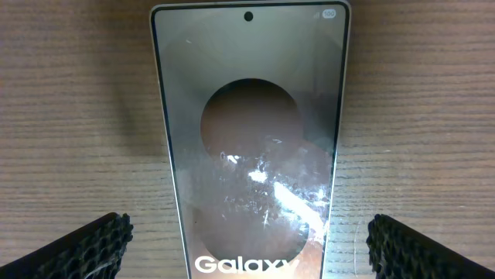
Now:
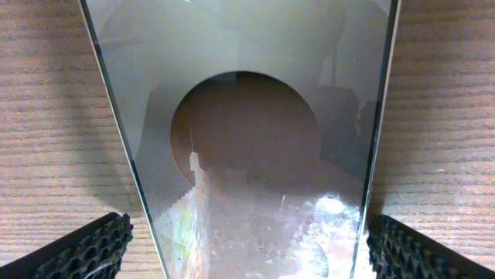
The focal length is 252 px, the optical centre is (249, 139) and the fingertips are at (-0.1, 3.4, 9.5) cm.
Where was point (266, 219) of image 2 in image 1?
[264, 186]
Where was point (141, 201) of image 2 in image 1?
[171, 175]
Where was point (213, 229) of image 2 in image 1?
[224, 195]
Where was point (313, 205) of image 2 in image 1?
[298, 173]
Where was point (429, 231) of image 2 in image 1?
[384, 198]
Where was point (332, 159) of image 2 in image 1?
[310, 139]
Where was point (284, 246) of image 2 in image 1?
[276, 208]
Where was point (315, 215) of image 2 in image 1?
[299, 181]
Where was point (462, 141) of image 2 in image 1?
[399, 130]
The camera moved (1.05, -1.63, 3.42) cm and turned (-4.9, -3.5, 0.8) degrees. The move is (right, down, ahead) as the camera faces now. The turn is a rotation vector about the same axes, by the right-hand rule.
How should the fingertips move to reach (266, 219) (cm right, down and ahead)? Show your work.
Match in image 1: (264, 186)
Lens distortion: small
With the camera's turn undone = (264, 186) rotated by (4.9, 3.5, -0.8) degrees = (280, 164)
Shift in y = 164 - 219 = -55 px
Pixels from centre = 164 - 139 = 25 px
Depth = (focal length * move down - pixels from centre * move ahead) / shift = (252 * (-1.63) - 25 * 3.42) / (-55) = (-410.76 - 85.5) / (-55) = -496.26 / (-55) = 9.0 cm
Right of the camera = (x - centre x) * depth / focal length = (266 - 249) * 9.0 / 252 = 0.6 cm
Down from the camera = (y - centre y) * depth / focal length = (219 - 139) * 9.0 / 252 = 2.9 cm
Offset = (right, down, depth) - fingertips = (0.6, 2.9, 9.0) - (-0.1, 3.4, 9.5) = (0.7, -0.5, -0.5) cm
Would closing now pinch that exact spot? yes
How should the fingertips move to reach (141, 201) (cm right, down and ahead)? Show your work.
Match in image 1: (171, 175)
Lens distortion: small
With the camera's turn undone = (171, 175) rotated by (4.9, 3.5, -0.8) degrees = (189, 154)
Shift in x = 189 - 141 = 48 px
Pixels from centre = 189 - 249 = -60 px
Depth = (focal length * move right - pixels from centre * move ahead) / shift = (252 * 1.05 - (-60) * 3.42) / 48 = (264.6 - (-205.2)) / 48 = 469.8 / 48 = 9.8 cm
Right of the camera = (x - centre x) * depth / focal length = (141 - 249) * 9.8 / 252 = -4.2 cm
Down from the camera = (y - centre y) * depth / focal length = (201 - 139) * 9.8 / 252 = 2.4 cm
Offset = (right, down, depth) - fingertips = (-4.2, 2.4, 9.8) - (-0.1, 3.4, 9.5) = (-4.1, -1.0, 0.3) cm
Would closing now pinch that exact spot? maybe
